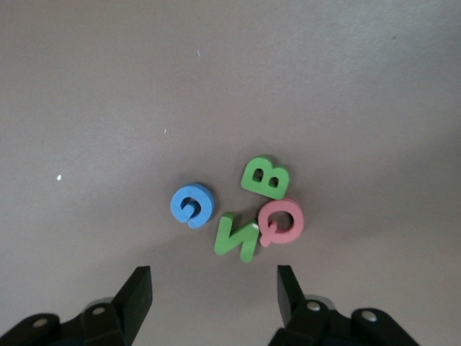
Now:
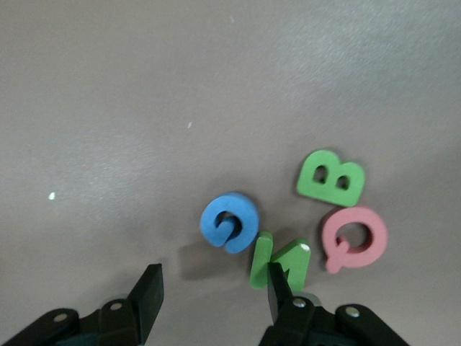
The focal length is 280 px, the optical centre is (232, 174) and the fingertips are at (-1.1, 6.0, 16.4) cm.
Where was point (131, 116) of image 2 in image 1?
[121, 120]
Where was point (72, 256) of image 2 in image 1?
[74, 224]
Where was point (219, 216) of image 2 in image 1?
[184, 200]
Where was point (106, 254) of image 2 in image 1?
[101, 224]
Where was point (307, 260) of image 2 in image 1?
[256, 236]
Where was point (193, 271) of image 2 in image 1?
[165, 240]
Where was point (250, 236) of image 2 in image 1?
[206, 216]
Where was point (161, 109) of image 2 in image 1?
[144, 117]
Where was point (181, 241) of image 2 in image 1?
[157, 217]
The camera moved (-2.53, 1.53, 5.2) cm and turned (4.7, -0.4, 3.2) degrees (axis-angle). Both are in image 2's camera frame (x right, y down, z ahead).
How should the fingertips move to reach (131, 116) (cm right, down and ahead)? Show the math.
Same point in image 1: (121, 120)
Lens distortion: small
Corrected for the turn = (121, 120) rotated by (-4.7, 0.4, -3.2) degrees = (122, 150)
Disparity in y = 150 − 116 = 34 px
Pixels from centre = 150 − 174 = -24 px
Depth = (focal length × move down − pixels from centre × move ahead) / disparity = (280 × 1.53 − (-24) × 5.2) / 34 = (428.4 − (-124.8)) / 34 = 553.2 / 34 = 16.3 cm
Right of the camera = (x − centre x) × depth / focal length = (131 − 232) × 16.3 / 280 = -5.9 cm
Down from the camera = (y − centre y) × depth / focal length = (116 − 174) × 16.3 / 280 = -3.4 cm
Offset = (right, down, depth) − fingertips = (-5.9, -3.4, 16.3) − (-1.1, 6.0, 16.4) = (-4.8, -9.4, -0.1) cm
Is that point where the fingertips would close? no
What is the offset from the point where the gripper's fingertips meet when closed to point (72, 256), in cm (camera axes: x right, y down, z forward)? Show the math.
Same point in image 1: (74, 224)
Lens distortion: small
Corrected for the turn = (74, 224) rotated by (-4.7, 0.4, -3.2) degrees = (77, 257)
Disparity in x = 77 − 72 = 5 px, too small to triangulate
Estimated depth ≈ 18.2 cm
Right of the camera = (x − centre x) × depth / focal length = (72 − 232) × 18.2 / 280 = -10.4 cm
Down from the camera = (y − centre y) × depth / focal length = (256 − 174) × 18.2 / 280 = 5.3 cm
Offset = (right, down, depth) − fingertips = (-10.4, 5.3, 18.2) − (-1.1, 6.0, 16.4) = (-9.3, -0.7, 1.8) cm
Is that point where the fingertips would close? no
